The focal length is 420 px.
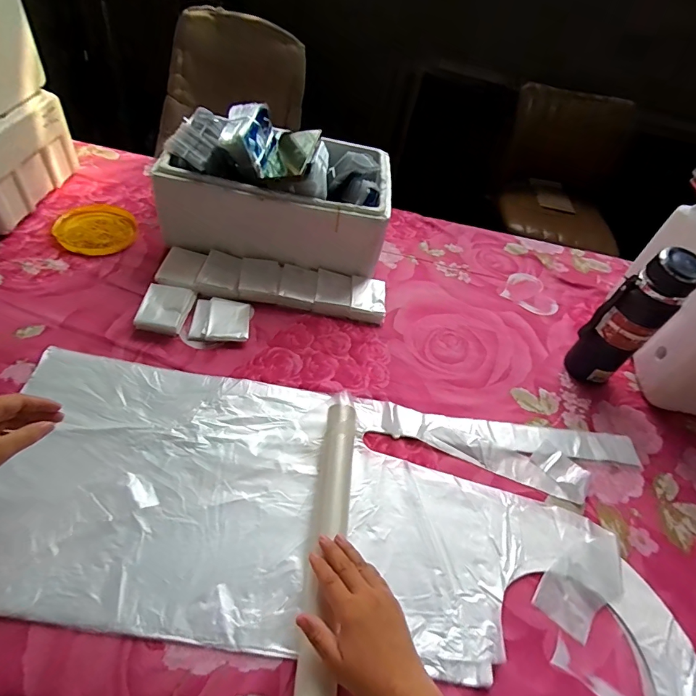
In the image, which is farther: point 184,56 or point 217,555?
point 184,56

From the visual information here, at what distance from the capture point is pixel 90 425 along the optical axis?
1.761 feet

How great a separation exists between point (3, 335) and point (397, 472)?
611 mm

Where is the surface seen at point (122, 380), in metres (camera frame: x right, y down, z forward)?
(-0.315, 0.045, 0.580)

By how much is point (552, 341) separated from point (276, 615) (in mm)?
644

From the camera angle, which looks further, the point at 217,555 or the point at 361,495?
the point at 361,495

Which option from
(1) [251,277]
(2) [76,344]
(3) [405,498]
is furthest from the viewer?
(1) [251,277]

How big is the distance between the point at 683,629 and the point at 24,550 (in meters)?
0.743

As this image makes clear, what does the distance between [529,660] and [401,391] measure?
0.354m

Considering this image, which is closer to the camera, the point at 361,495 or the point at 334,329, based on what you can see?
the point at 361,495

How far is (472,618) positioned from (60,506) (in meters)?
0.474

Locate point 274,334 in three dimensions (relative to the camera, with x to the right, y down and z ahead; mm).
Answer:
(-122, -23, 685)

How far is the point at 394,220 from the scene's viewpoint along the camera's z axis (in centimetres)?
96.1

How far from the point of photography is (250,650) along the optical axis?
41.3cm

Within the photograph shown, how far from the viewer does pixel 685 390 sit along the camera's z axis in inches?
26.45

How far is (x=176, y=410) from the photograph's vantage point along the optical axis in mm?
564

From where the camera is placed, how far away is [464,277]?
2.845 feet

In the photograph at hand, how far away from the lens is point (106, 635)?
39.9 cm

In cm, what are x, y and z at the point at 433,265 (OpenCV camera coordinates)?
(18.1, -17.5, 88.1)

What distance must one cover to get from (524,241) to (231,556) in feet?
2.946

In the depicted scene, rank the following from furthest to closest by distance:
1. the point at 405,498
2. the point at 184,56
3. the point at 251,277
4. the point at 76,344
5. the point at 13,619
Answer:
the point at 184,56, the point at 251,277, the point at 76,344, the point at 405,498, the point at 13,619

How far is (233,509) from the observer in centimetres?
49.8

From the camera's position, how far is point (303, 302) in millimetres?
733
